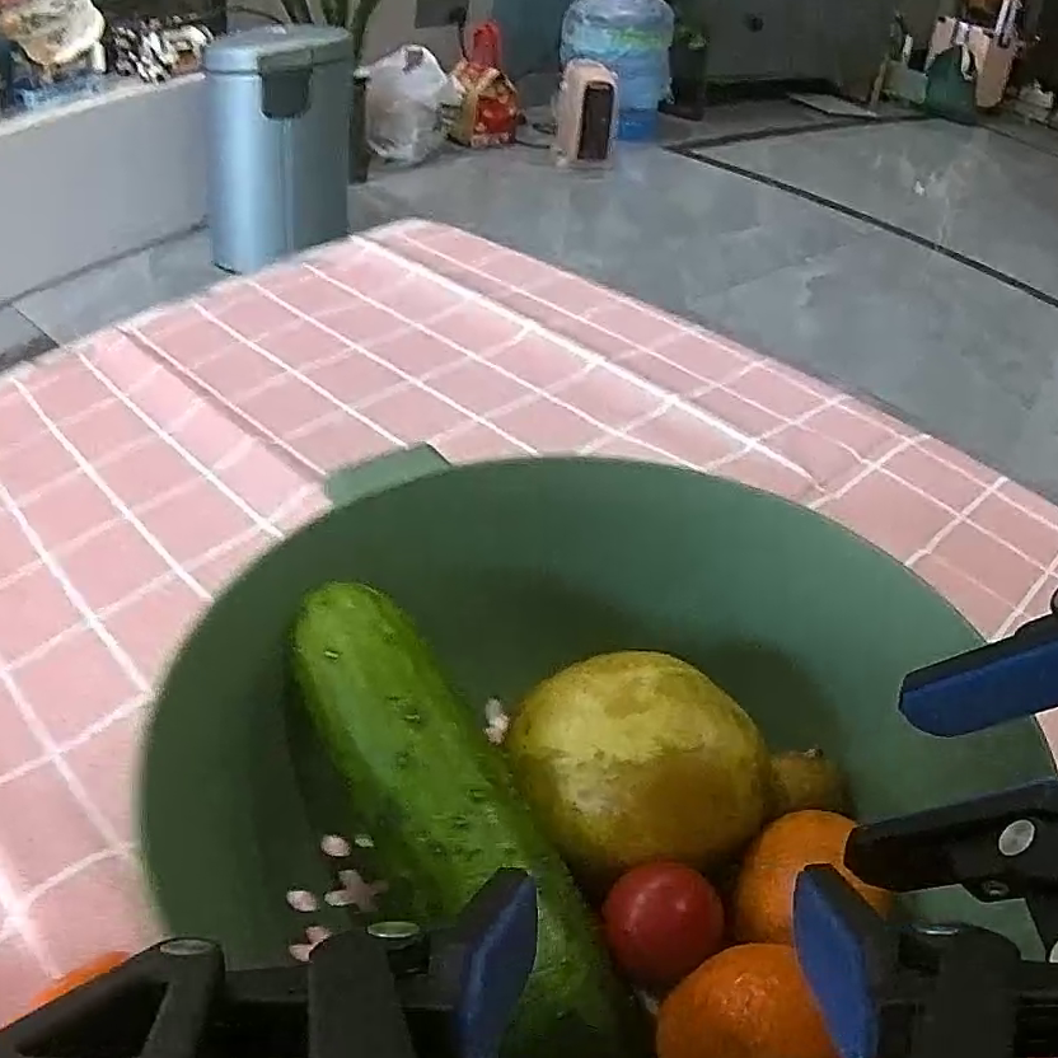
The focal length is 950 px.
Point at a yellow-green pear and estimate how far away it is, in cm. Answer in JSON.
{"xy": [642, 754], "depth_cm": 21.7}
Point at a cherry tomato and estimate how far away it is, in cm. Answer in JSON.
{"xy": [661, 922], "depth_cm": 20.3}
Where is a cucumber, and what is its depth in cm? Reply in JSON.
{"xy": [416, 754], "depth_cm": 19.8}
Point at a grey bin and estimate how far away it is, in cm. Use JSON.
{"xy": [275, 149], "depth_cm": 122.4}
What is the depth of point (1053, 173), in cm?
282.6
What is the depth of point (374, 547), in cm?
23.6
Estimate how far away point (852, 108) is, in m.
2.95
